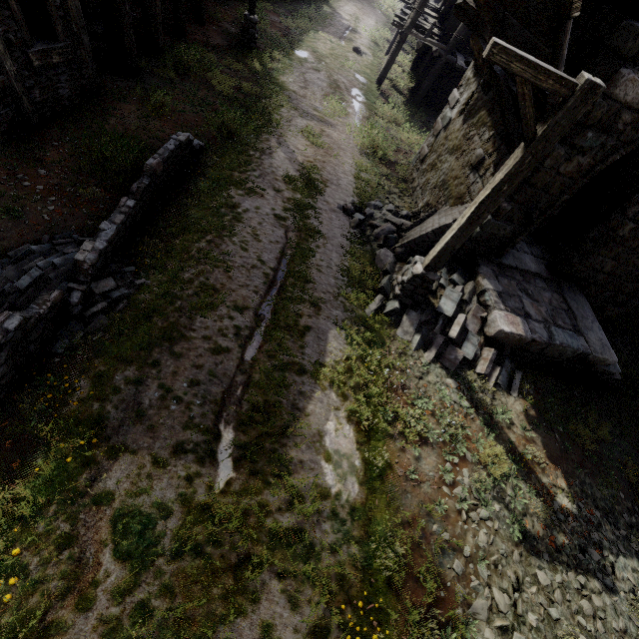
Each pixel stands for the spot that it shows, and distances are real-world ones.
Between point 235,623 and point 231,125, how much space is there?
1109cm

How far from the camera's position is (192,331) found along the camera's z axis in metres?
5.26

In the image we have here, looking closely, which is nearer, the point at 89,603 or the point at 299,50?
the point at 89,603

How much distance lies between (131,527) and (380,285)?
6.19 m

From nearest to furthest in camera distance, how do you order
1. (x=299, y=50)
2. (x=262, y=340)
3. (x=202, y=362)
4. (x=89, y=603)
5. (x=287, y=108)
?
(x=89, y=603) < (x=202, y=362) < (x=262, y=340) < (x=287, y=108) < (x=299, y=50)

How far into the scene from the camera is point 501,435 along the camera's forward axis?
20.7ft

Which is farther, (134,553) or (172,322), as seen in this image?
(172,322)

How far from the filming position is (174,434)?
4262 millimetres

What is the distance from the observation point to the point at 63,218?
5.95m

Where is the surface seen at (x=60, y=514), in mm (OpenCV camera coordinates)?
(-2775, 2091, 3422)

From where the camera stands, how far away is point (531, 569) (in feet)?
16.0

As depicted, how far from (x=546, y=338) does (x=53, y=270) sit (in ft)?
31.4

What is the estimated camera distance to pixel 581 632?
4438 mm

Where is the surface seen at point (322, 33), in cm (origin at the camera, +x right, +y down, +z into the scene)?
(21, -1747, 1952)

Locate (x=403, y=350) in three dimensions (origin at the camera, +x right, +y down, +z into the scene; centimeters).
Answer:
(180, 67, 681)

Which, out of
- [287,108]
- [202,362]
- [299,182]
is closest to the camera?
[202,362]

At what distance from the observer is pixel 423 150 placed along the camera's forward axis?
37.5ft

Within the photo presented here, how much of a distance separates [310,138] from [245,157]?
3200mm

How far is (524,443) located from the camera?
6.38 metres

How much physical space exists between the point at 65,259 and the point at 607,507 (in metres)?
10.7

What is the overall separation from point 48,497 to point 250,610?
252 centimetres

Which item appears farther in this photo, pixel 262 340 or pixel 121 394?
pixel 262 340

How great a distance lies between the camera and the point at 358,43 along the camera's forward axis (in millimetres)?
21219
